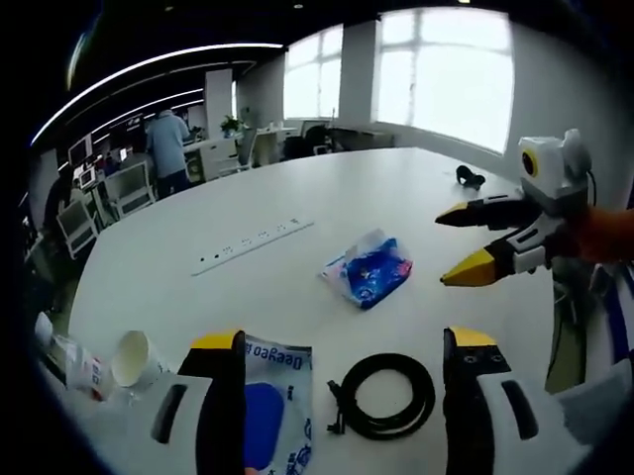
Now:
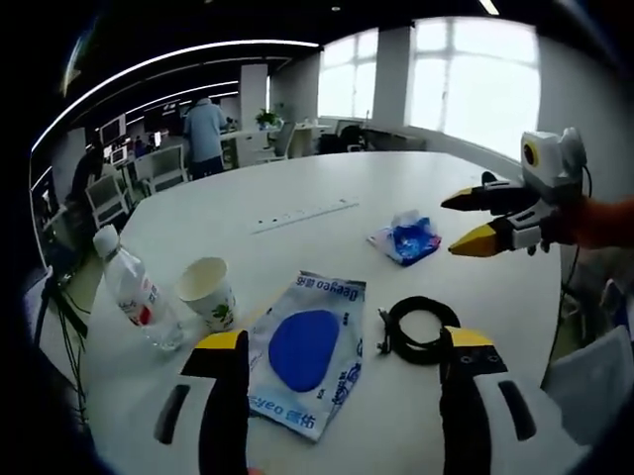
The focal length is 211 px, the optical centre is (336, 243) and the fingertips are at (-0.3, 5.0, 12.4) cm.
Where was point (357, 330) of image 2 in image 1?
[303, 407]
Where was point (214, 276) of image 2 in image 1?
[140, 358]
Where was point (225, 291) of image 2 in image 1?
[153, 371]
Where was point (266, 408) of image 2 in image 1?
out of view
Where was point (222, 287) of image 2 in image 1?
[149, 367]
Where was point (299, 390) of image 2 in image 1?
[250, 466]
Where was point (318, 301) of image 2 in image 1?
[257, 371]
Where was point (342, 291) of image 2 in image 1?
[283, 359]
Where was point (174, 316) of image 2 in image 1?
[121, 391]
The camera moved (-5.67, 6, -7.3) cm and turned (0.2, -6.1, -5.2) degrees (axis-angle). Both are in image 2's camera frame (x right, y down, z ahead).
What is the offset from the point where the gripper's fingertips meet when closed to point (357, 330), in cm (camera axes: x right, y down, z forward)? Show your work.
Match in image 1: (303, 407)
Lens distortion: too large to triangulate
Depth: about 24.4 cm
Right of the camera: about 2.6 cm
Down from the camera: about 10.6 cm
From the fingertips = (right, down, depth) - fingertips = (2.6, 10.6, 24.4) - (-0.3, 5.0, 12.4) = (2.9, 5.6, 12.0) cm
Between the fingers? no
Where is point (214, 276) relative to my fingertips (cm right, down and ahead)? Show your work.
Match in image 1: (140, 358)
Lens distortion: too large to triangulate
Depth: about 23.1 cm
Right of the camera: about -15.4 cm
Down from the camera: about 4.1 cm
From the fingertips = (right, down, depth) - fingertips = (-15.4, 4.1, 23.1) - (-0.3, 5.0, 12.4) = (-15.1, -0.9, 10.7) cm
Between the fingers? no
